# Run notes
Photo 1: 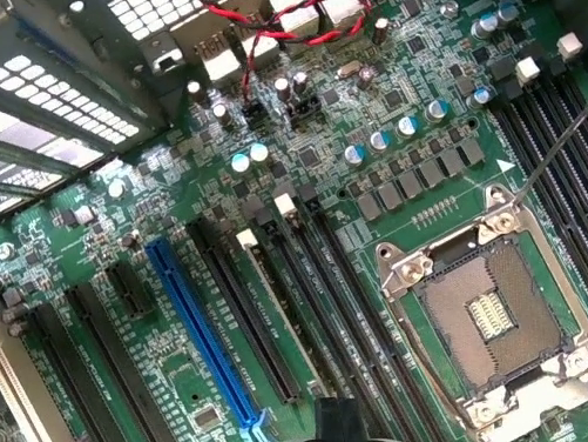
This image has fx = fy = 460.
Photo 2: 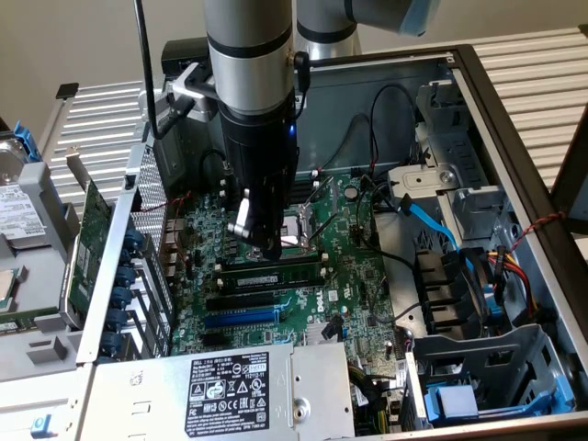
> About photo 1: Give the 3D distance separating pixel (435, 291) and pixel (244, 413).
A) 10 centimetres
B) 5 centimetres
A
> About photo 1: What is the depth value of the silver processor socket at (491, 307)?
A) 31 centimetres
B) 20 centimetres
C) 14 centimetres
B
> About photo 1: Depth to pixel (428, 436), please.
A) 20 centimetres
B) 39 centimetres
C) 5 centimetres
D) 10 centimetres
A
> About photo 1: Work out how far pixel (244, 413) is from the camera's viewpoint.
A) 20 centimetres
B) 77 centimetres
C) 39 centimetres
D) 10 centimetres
A
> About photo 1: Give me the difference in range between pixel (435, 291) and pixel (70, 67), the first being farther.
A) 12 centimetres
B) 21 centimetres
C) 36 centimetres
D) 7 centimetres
D
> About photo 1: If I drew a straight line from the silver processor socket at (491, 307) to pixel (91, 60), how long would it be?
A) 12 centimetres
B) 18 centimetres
B
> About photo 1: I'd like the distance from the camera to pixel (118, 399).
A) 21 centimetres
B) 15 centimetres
A
